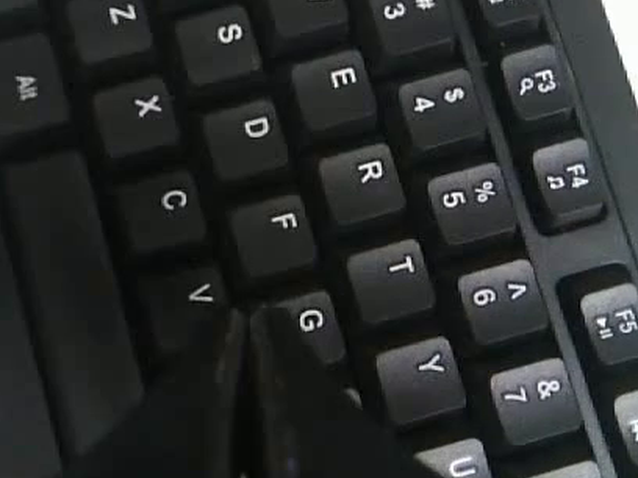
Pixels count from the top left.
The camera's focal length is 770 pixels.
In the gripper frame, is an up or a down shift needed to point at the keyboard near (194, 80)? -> up
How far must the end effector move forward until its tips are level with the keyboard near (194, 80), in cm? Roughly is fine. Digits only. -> 4
